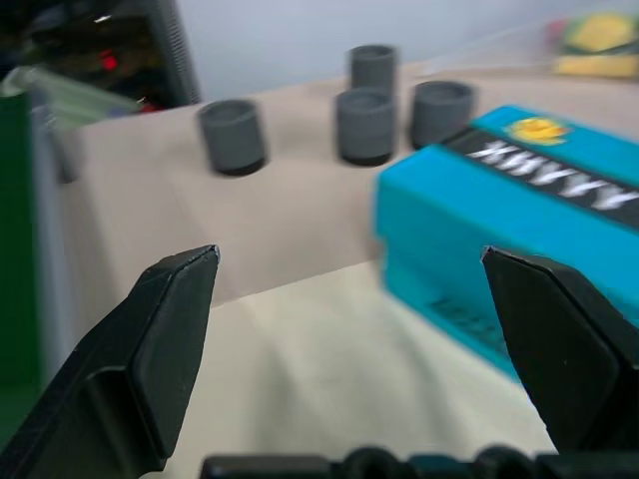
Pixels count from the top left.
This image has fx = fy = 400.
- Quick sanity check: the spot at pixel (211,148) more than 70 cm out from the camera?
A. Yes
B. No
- B
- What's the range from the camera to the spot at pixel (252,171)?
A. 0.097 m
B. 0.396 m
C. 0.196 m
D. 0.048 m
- B
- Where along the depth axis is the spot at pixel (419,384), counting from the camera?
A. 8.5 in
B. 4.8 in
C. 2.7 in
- A
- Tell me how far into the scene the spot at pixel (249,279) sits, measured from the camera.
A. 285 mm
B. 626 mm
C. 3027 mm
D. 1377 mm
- A
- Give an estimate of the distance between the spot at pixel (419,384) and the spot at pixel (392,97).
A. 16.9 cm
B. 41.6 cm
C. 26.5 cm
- C
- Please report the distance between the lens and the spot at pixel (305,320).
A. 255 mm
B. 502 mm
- A
